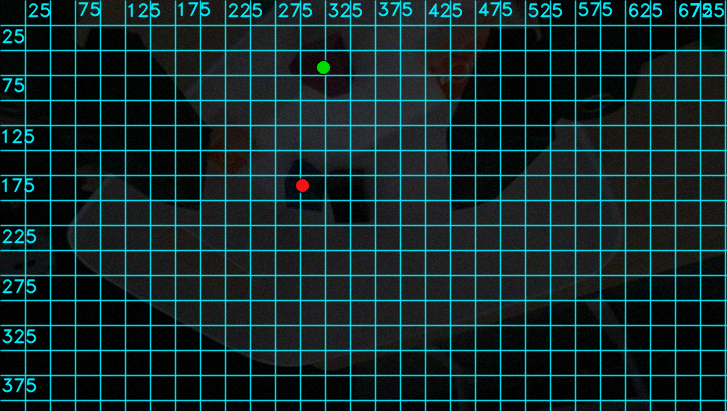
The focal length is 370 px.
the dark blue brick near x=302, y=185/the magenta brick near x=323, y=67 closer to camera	The magenta brick.
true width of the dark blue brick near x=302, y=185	3.5 centimetres.
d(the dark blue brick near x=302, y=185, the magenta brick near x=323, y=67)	10.4 centimetres.
